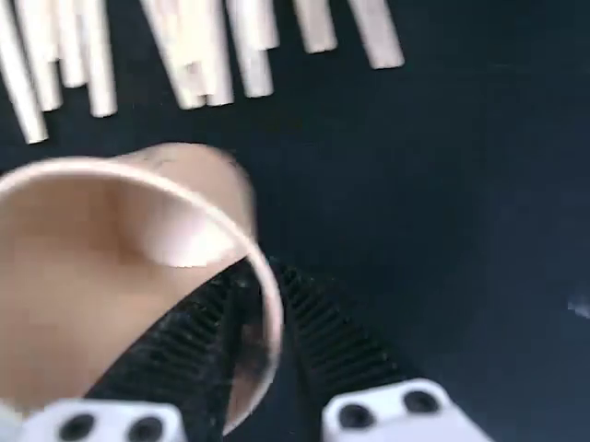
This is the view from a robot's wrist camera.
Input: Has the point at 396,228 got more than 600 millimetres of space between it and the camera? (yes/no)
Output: No
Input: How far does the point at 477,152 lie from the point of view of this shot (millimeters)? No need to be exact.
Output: 243 millimetres
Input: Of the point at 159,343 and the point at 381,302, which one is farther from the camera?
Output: The point at 381,302
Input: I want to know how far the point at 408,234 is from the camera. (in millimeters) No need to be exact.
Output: 251 millimetres
